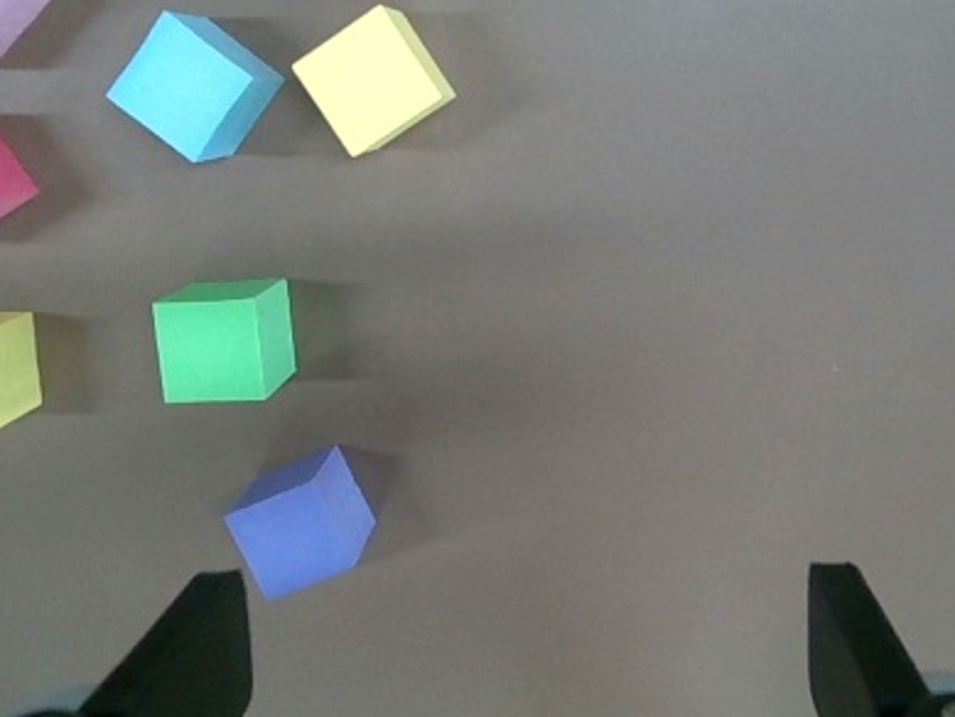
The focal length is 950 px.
Which is safer from a crop that removes the bottom part of the photo, the purple block seen at (300, 521) or the green cube seen at (227, 342)? The green cube.
Scanning this photo from top to bottom, which do you reach first, the green cube seen at (227, 342) or the purple block seen at (300, 521)? The green cube.
